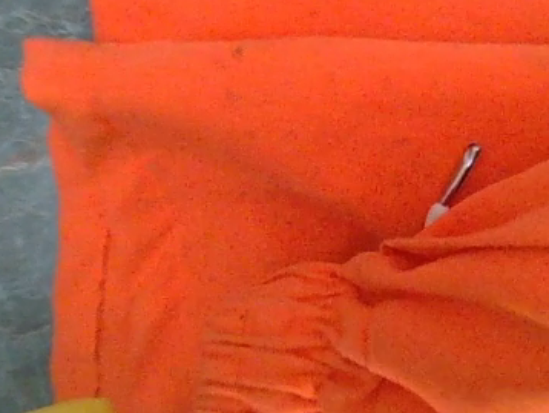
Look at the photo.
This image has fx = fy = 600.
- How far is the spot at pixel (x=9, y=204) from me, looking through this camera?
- Roughly 199 mm from the viewpoint.
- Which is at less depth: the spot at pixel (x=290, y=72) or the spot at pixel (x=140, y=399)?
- I'd say the spot at pixel (x=290, y=72).
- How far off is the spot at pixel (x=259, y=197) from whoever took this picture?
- Estimated at 163 mm.
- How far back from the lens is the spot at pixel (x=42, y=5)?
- The spot at pixel (x=42, y=5) sits about 194 mm away.
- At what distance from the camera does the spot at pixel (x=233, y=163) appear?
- That's 161 mm.
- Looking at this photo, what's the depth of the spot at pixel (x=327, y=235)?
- I'd estimate 162 mm.
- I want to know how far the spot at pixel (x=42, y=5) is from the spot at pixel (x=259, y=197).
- roughly 96 mm
